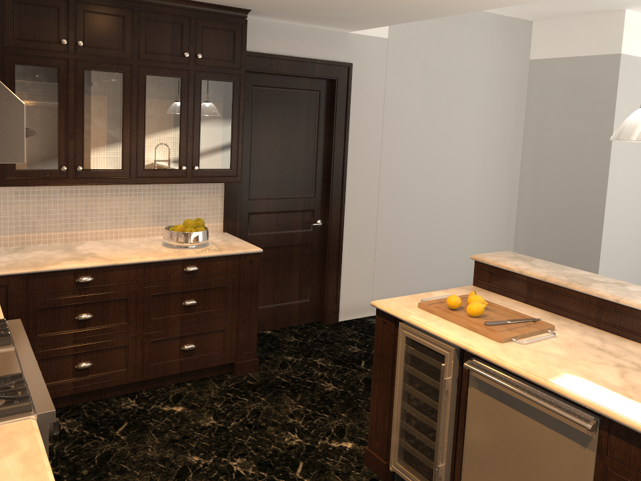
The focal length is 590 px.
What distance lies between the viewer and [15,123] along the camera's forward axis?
162 cm

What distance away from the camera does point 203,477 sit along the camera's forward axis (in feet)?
10.3

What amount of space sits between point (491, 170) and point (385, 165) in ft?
4.77

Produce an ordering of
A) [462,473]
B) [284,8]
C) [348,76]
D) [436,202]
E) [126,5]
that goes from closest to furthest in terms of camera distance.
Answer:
[462,473] → [126,5] → [284,8] → [348,76] → [436,202]

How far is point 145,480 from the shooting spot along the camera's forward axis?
309 centimetres

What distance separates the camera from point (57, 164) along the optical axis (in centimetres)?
367

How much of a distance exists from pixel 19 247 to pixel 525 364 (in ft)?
10.4

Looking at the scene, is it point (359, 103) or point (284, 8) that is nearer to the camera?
point (284, 8)

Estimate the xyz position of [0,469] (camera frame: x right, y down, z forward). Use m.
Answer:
(-0.82, 0.58, 1.58)

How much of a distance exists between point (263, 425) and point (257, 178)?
2.03 metres

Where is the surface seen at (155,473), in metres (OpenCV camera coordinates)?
(-0.84, 1.18, 3.15)

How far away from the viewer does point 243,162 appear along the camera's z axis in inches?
188

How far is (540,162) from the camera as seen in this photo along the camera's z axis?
247 inches

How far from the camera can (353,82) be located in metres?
5.09

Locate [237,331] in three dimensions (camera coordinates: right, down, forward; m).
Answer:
(-0.58, 0.63, 4.26)

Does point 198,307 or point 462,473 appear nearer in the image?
point 462,473

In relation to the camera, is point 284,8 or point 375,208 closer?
point 284,8

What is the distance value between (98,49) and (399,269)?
340cm

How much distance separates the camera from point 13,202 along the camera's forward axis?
3.85 meters

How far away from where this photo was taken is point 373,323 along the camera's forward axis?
552 centimetres

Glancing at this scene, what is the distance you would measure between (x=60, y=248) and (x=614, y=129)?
4.94 metres

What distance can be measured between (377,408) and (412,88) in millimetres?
3275

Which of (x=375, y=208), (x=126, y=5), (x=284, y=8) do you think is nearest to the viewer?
(x=126, y=5)
